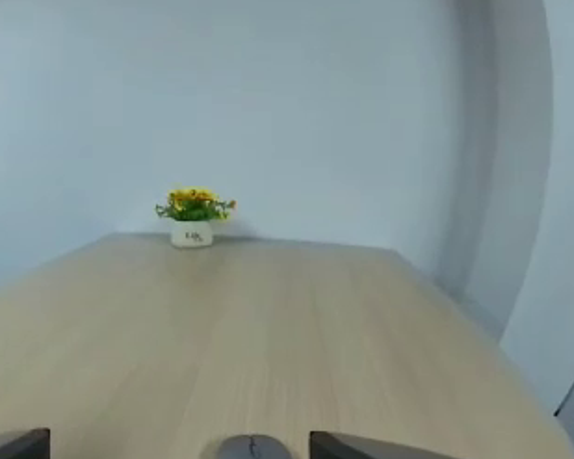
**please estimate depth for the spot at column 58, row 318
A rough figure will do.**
Depth: 0.33 m.

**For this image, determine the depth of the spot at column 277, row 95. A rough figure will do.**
I'd say 0.89 m.

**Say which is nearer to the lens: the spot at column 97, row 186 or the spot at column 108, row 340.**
Pretty sure it's the spot at column 108, row 340.

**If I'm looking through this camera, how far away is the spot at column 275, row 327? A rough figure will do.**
The spot at column 275, row 327 sits about 0.41 m away.

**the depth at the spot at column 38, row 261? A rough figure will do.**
0.91 m from the camera.

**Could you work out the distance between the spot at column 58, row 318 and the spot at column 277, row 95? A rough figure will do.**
I'd say 0.85 m.

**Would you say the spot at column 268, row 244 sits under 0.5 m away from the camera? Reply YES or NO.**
NO

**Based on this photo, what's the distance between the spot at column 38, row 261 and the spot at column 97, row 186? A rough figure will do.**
Approximately 0.49 m.

